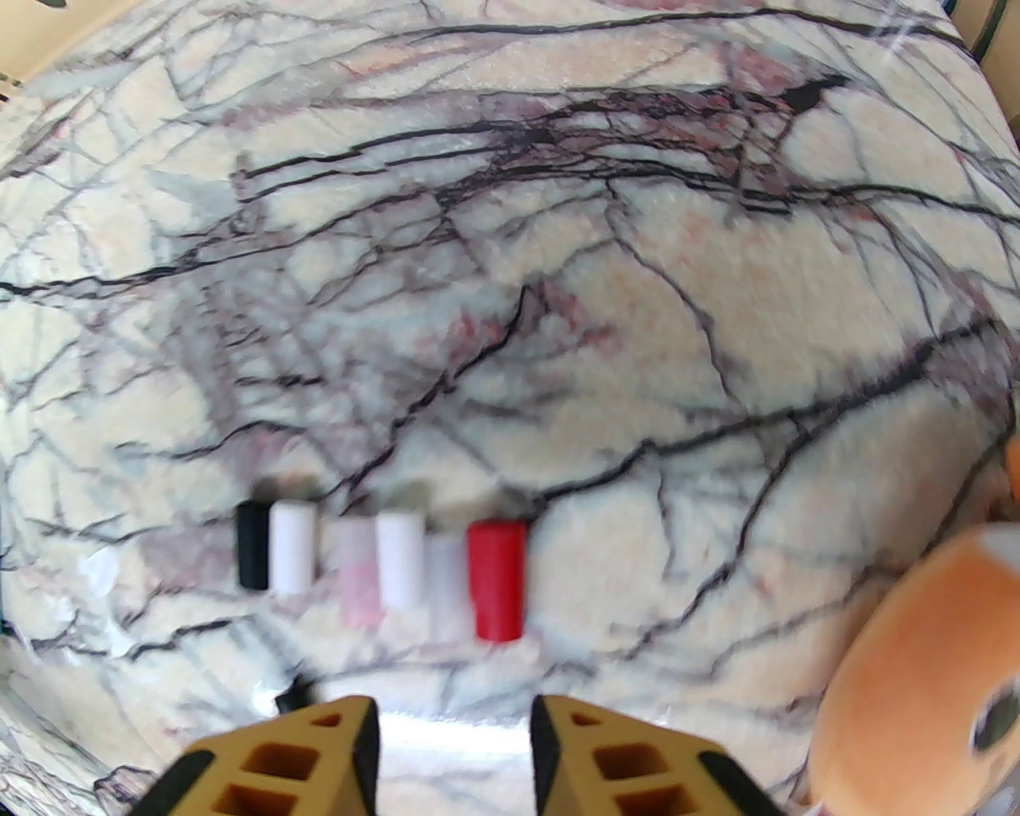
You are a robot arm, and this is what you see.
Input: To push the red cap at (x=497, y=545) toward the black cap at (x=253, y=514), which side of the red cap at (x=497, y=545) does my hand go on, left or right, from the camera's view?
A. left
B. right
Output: B
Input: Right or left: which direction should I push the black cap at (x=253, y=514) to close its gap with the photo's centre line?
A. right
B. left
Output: A
